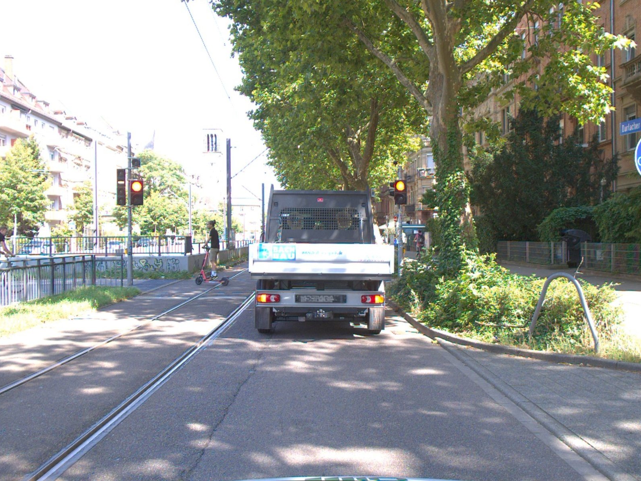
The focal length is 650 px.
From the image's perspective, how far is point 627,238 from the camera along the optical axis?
795 inches

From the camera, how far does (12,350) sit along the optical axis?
8.69 meters

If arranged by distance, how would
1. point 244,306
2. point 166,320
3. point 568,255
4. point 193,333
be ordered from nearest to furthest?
point 193,333 → point 166,320 → point 244,306 → point 568,255

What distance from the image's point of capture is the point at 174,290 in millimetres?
18739

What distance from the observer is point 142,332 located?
10387mm

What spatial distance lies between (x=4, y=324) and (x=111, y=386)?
4.75 metres

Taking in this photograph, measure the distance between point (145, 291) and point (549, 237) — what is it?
16.5 metres

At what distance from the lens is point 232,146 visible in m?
38.7

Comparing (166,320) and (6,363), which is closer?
(6,363)

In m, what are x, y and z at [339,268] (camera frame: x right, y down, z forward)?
(0.27, 0.38, 9.18)

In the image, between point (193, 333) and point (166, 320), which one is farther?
point (166, 320)

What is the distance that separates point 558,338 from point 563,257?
18.1 meters

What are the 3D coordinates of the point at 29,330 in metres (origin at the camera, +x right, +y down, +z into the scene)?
(-4.65, 1.37, 10.34)

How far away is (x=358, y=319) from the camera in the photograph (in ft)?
34.3

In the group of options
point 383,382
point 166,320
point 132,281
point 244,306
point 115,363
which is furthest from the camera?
point 132,281

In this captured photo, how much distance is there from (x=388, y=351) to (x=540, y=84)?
8719 millimetres

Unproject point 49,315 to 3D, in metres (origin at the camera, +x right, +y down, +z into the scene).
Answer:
(-4.77, 1.25, 11.40)

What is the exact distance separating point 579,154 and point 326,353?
24.1 metres

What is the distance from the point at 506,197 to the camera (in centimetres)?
2952

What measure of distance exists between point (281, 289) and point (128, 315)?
175 inches

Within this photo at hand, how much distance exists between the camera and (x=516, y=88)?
600 inches

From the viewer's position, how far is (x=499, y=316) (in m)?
9.27

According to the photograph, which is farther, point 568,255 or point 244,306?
point 568,255
